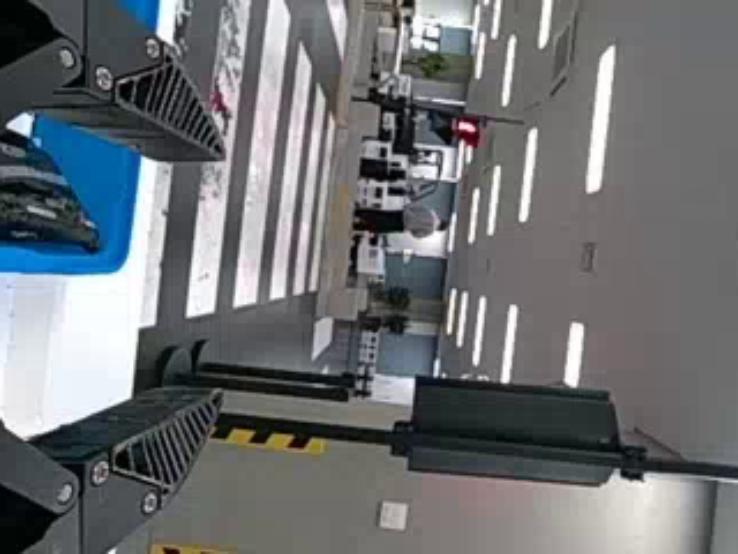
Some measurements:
which farther point column 289, row 402 or point column 333, row 222: point column 333, row 222
point column 591, row 425 observed depth: 1.64 m
lens-to-point column 84, row 368 distance: 0.51 m
greater camera distance (point column 559, row 250, point column 157, row 174): point column 559, row 250
point column 734, row 88 range from camera: 2.40 m
dist point column 734, row 88 to point column 157, row 174: 2.78 m
